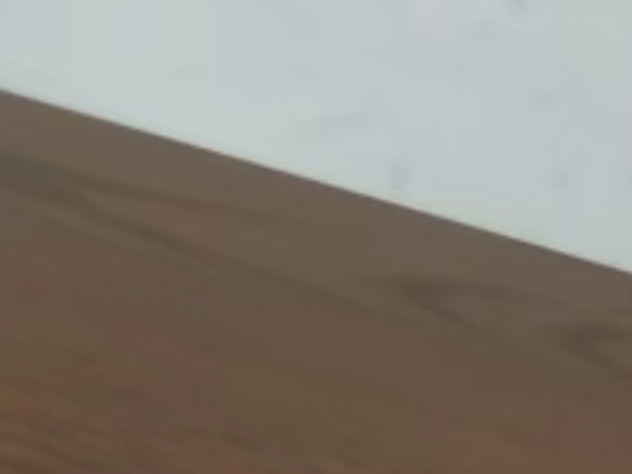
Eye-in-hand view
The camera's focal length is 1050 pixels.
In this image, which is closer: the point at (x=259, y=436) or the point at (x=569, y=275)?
The point at (x=259, y=436)
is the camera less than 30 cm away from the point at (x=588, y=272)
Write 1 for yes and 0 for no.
0
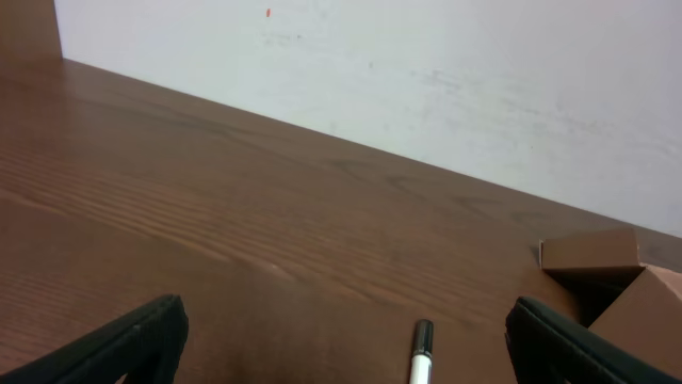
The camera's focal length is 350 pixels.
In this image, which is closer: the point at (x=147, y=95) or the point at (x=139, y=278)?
The point at (x=139, y=278)
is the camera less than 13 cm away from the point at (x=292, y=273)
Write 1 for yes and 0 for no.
0
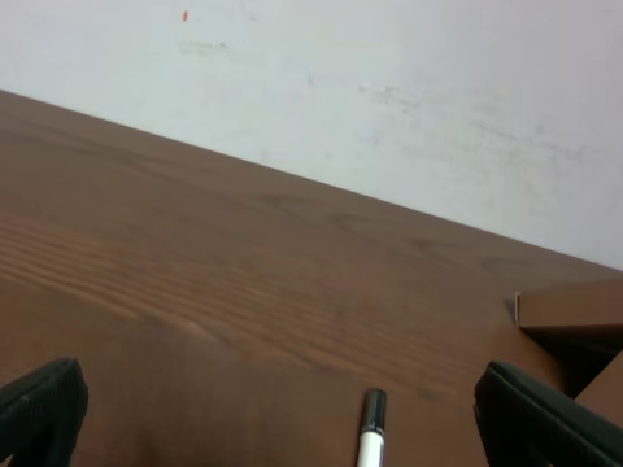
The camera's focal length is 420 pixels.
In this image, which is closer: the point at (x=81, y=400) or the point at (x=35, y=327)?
The point at (x=81, y=400)
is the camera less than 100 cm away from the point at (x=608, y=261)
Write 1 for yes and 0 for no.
1
